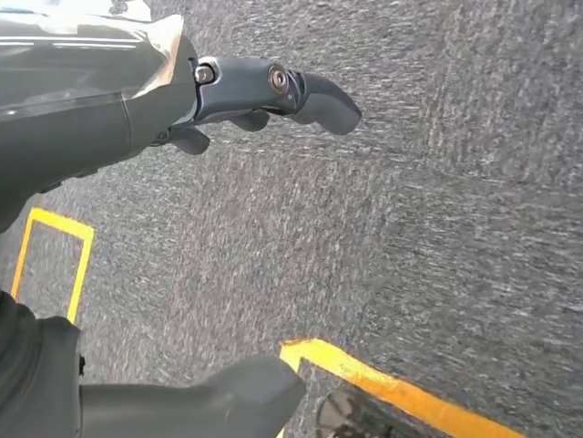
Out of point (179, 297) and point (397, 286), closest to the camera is point (397, 286).
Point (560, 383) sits 396 millimeters from the camera.
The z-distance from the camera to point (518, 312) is 411 millimeters.
